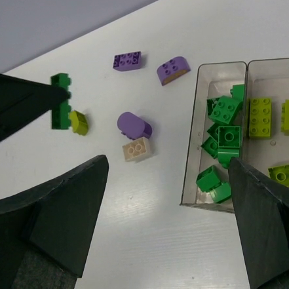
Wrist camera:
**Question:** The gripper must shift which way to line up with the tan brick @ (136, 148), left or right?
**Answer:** Left.

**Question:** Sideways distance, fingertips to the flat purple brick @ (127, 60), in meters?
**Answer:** Left 0.099 meters.

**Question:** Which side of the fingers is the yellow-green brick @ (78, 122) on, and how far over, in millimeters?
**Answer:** Left 194 millimeters.

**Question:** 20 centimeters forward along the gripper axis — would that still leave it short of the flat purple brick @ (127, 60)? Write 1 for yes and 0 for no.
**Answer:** 1

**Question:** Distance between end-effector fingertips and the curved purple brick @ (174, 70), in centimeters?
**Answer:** 36.0 centimeters.

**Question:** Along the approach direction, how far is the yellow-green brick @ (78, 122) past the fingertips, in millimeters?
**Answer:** 263 millimeters.

